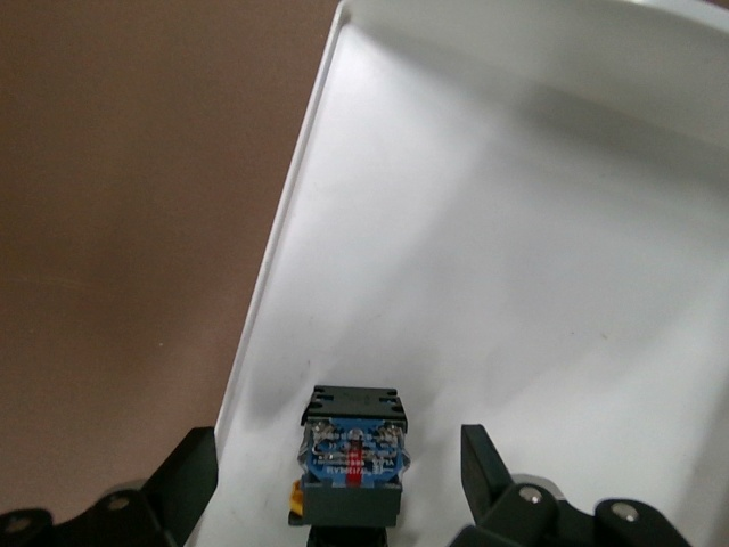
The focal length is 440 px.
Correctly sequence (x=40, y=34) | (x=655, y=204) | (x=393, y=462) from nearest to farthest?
1. (x=393, y=462)
2. (x=655, y=204)
3. (x=40, y=34)

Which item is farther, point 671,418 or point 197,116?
point 197,116

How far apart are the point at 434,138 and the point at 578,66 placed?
0.167 feet

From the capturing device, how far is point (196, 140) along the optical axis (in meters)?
0.231

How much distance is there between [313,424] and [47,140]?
0.209 meters

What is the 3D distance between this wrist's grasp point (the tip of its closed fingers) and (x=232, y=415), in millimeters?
41

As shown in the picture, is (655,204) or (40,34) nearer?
(655,204)

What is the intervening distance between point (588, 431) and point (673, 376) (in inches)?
1.58

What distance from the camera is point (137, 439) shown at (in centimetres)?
25.2

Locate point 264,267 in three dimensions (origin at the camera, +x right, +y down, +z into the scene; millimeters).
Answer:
(-36, -3, 155)

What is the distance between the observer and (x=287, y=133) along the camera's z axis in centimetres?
23.3

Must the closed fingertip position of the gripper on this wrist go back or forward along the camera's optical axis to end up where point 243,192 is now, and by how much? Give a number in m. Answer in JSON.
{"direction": "forward", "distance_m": 0.072}

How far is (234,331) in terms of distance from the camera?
0.246 meters

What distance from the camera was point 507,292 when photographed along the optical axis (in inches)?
6.63

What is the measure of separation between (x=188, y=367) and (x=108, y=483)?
3.38 inches

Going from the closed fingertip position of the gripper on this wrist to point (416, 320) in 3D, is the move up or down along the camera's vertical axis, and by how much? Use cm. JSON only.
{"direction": "up", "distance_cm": 4.2}

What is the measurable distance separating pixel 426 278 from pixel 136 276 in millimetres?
165

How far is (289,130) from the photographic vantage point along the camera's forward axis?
23.2cm

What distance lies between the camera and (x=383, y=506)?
5.71 inches

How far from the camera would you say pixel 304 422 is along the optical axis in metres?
0.150

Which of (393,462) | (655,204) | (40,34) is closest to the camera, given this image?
(393,462)

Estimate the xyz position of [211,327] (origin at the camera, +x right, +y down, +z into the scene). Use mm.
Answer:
(-87, 29, 245)

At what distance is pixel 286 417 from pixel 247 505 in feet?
0.131

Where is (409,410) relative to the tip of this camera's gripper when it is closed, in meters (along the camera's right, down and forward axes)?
(0.027, -0.007, 0.009)

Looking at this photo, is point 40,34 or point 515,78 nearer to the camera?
point 515,78

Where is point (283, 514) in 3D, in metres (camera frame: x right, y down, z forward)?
(-0.034, 0.096, 0.175)

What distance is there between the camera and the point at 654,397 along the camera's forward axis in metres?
0.175
